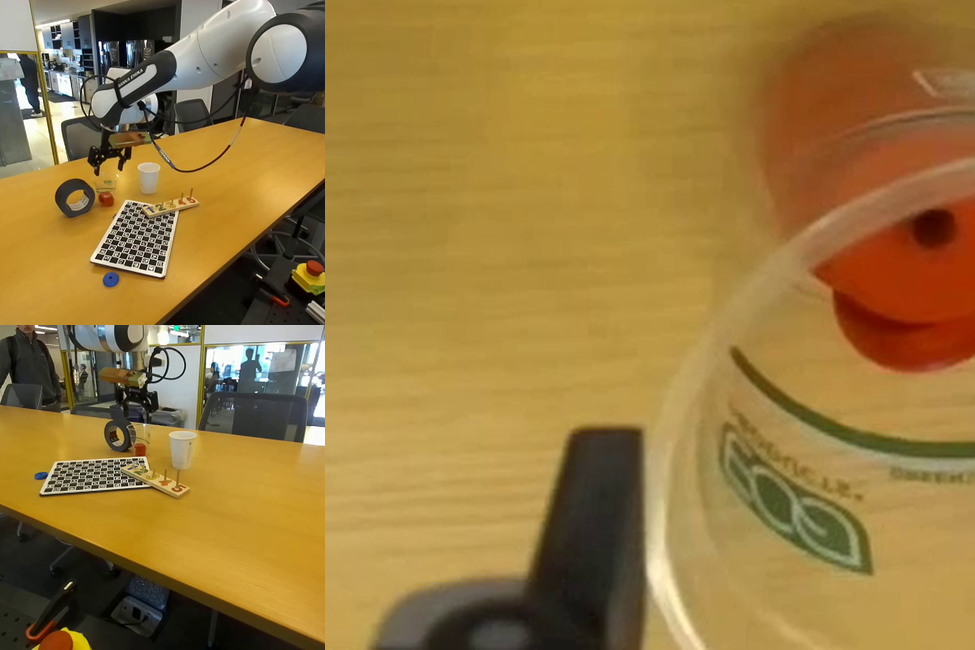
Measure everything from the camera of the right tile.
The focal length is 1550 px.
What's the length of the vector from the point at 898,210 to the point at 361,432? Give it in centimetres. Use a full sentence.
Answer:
The point at 898,210 and the point at 361,432 are 16.2 cm apart.
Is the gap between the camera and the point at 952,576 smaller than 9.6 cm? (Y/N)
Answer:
N
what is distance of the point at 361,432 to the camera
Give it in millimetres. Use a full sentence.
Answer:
The camera is separated from the point at 361,432 by 311 mm.
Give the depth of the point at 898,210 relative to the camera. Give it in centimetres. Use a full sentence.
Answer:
The point at 898,210 has a depth from the camera of 17.8 cm.
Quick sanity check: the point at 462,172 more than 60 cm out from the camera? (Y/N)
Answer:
N
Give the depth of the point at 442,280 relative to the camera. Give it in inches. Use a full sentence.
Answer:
Seen from the camera, the point at 442,280 lies at a depth of 11.6 in.
